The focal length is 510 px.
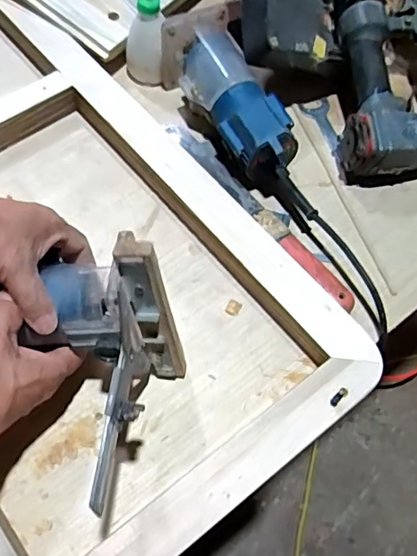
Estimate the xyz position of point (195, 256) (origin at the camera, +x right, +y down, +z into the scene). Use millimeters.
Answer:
(-15, -21, 545)

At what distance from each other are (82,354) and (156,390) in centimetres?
8.2

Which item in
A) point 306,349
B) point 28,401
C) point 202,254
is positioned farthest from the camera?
point 202,254

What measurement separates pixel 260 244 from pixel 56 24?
38.6 cm

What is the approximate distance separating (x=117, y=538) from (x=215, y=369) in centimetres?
17.4

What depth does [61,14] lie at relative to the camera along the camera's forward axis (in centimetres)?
63.3

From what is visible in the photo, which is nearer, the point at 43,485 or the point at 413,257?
the point at 43,485

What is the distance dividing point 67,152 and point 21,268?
0.25 metres

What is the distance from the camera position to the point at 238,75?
22.86 inches

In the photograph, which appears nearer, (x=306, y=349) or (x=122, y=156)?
(x=306, y=349)

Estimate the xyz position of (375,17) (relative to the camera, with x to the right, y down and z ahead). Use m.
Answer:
(0.184, -0.287, 0.601)

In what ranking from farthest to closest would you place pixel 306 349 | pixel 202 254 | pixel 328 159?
pixel 328 159 → pixel 202 254 → pixel 306 349

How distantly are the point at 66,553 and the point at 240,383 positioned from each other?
0.21 m

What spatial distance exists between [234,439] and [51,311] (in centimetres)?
18.6

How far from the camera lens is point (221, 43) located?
596 mm

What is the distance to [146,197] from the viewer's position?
576 millimetres

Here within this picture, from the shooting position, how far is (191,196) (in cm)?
53.5

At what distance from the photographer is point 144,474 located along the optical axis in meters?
0.43

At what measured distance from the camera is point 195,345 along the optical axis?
496 mm

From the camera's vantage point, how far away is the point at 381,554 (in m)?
1.09

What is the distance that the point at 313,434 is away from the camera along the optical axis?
429 millimetres

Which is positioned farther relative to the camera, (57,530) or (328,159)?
(328,159)

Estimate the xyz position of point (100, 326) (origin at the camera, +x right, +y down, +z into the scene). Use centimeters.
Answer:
(-8.9, 4.1, 40.5)
